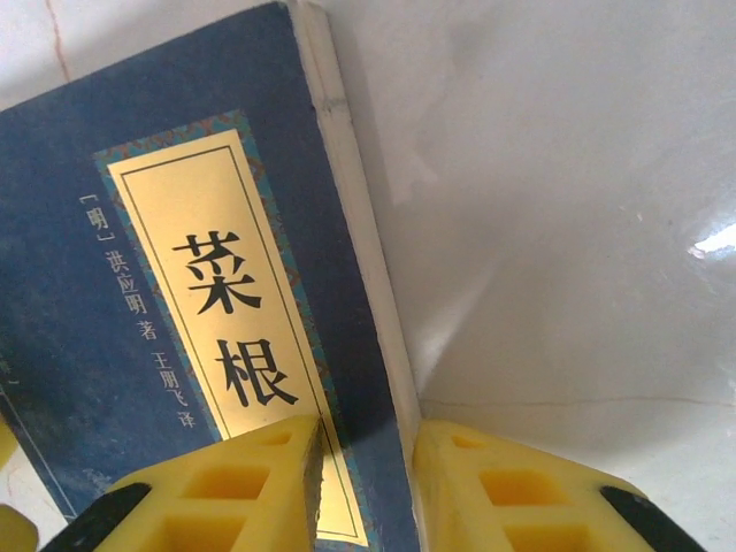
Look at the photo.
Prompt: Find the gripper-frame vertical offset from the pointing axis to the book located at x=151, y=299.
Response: 0.028 m up

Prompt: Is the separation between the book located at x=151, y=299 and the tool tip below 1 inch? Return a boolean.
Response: false

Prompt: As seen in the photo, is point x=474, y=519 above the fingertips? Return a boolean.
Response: false

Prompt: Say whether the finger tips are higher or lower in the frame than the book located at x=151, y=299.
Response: lower

